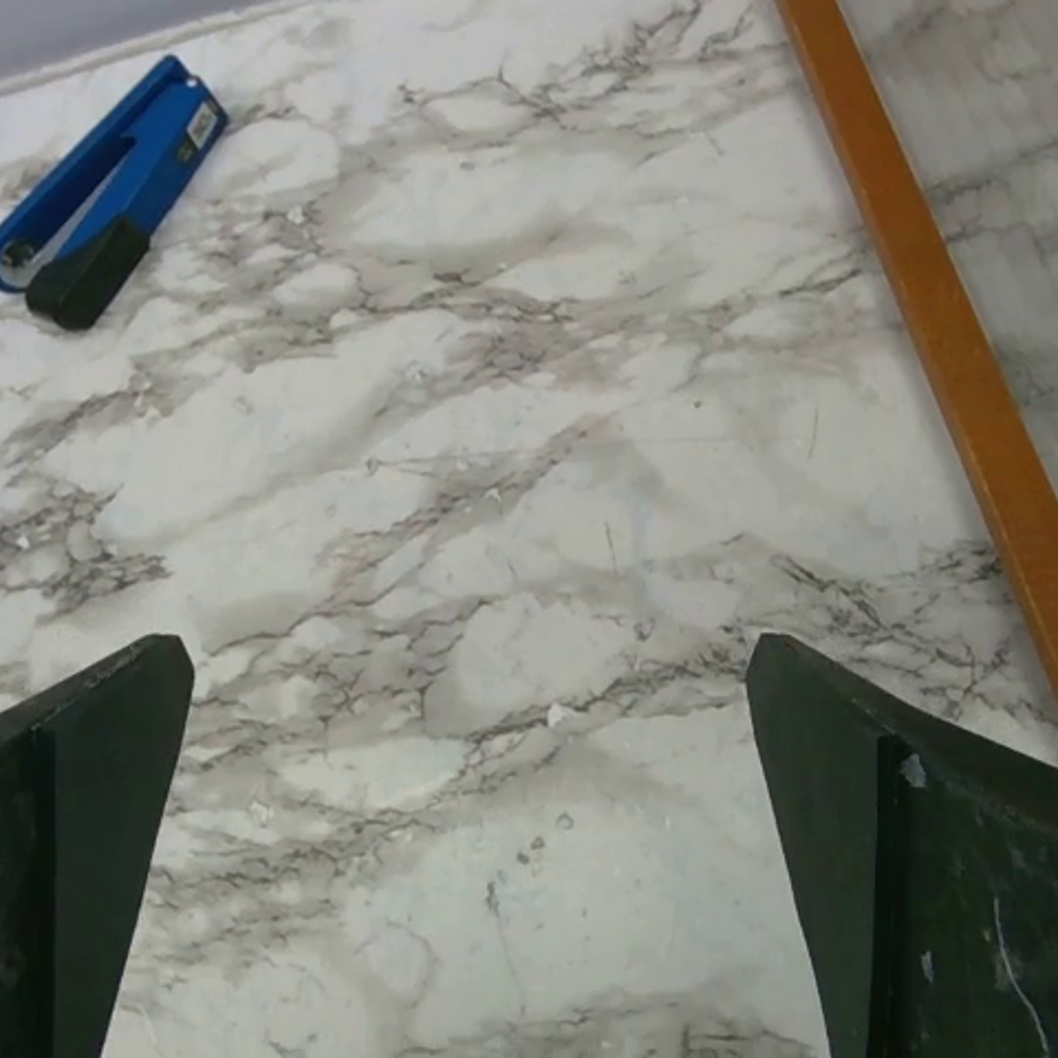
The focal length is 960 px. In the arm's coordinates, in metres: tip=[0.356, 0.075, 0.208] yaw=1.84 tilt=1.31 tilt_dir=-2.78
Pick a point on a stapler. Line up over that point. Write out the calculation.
Stapler: at (69, 243)
Where the gripper would land: (684, 814)
Offset right in the image ≈ -0.278 m
Offset up in the image ≈ 0.285 m
Image right, in the arm's axes = (cos(yaw), sin(yaw)) = (cos(1.84), sin(1.84)) = (-0.266, 0.964)
Image up, in the arm's axes = (-sin(yaw), cos(yaw)) = (-0.964, -0.266)
Move = offset right × image right + offset up × image up = -0.278 × (-0.266, 0.964) + 0.285 × (-0.964, -0.266) = (-0.201, -0.344) m
New position = tip + move = (0.356, 0.075) + (-0.201, -0.344) = (0.155, -0.269) m
Distance to move = √((-0.201)² + (-0.344)²) = 0.398 m
Lined up already (within 0.02 m)? 0.398 ≥ 0.02, so no
